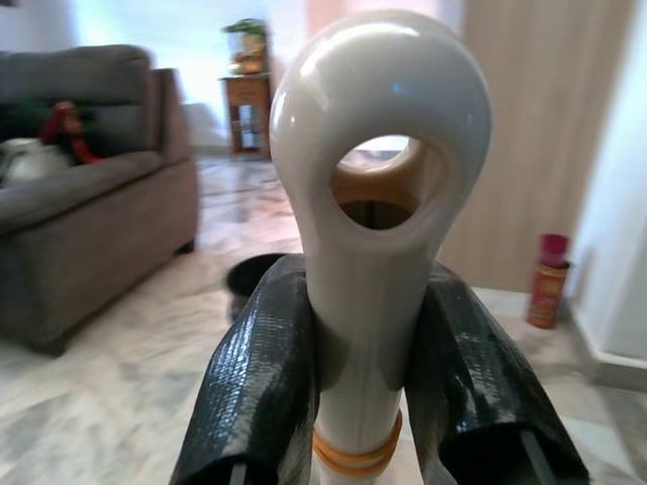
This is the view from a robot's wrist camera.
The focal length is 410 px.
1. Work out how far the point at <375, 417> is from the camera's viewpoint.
About 90mm.
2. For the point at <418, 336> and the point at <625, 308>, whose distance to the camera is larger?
The point at <625, 308>.
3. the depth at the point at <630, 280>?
About 965mm.
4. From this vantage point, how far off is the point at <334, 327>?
About 71mm.
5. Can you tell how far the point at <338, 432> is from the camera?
About 92mm.
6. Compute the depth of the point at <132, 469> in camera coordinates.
About 925mm.
